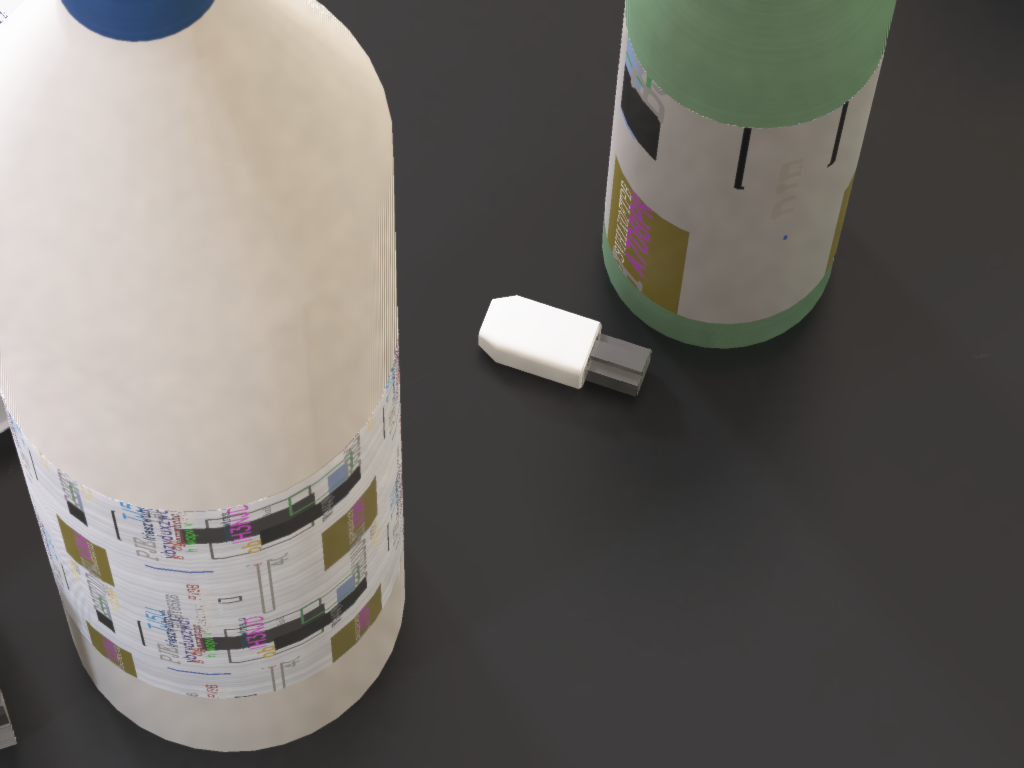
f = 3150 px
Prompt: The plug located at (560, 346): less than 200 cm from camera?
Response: Yep

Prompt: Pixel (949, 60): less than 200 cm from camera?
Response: Yep

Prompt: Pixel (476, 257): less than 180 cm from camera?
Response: Yep

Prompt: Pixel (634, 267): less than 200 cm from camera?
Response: Yep

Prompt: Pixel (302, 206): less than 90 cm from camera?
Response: Yep

